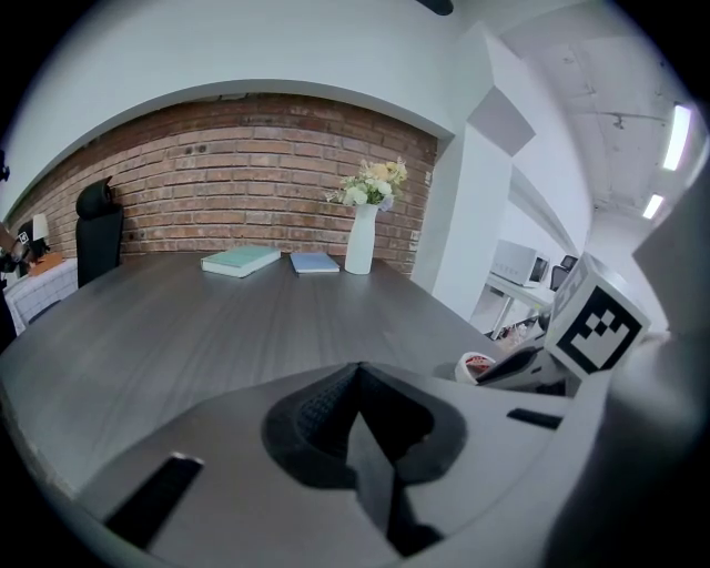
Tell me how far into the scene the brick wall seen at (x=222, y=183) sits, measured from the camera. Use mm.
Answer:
Estimated at 489 mm.
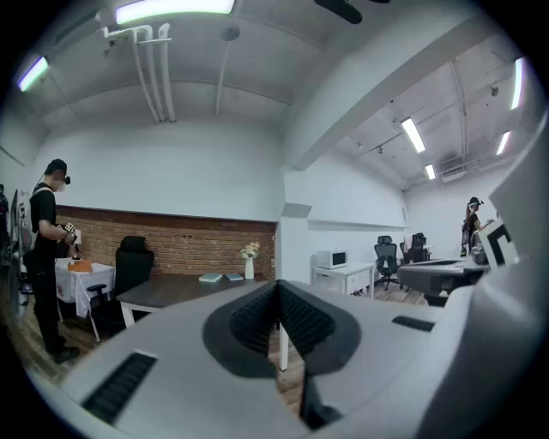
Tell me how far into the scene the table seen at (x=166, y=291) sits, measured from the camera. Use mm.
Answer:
Estimated at 693 mm.
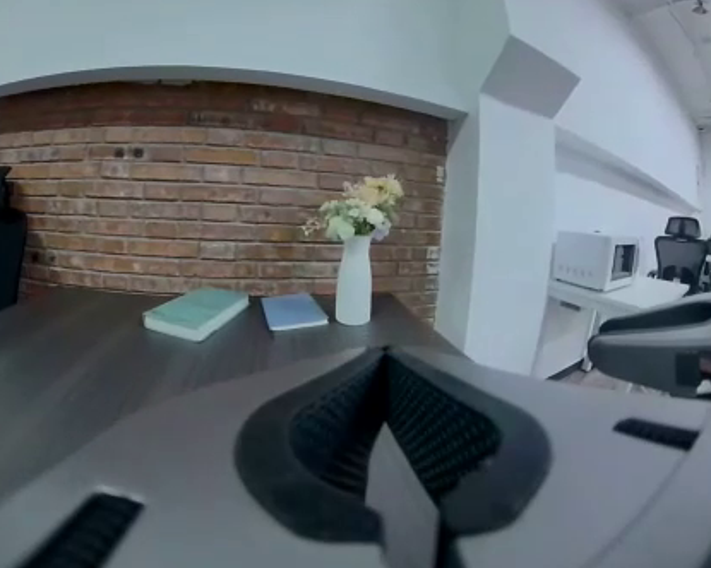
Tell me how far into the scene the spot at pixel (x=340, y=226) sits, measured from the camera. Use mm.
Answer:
Estimated at 569 mm.
